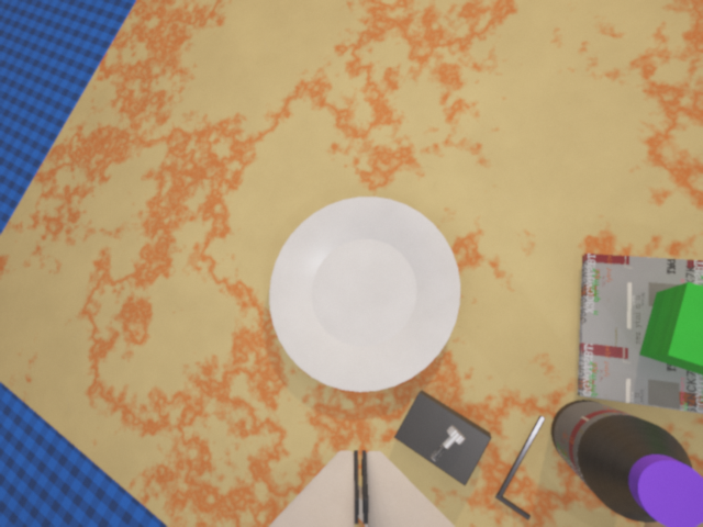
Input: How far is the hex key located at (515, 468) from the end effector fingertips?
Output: 30 cm
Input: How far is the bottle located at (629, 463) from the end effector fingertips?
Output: 19 cm
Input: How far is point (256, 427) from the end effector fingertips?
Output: 34 cm
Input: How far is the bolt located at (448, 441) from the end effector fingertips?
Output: 26 cm
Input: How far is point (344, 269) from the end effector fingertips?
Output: 32 cm
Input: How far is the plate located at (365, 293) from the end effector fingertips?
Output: 31 cm
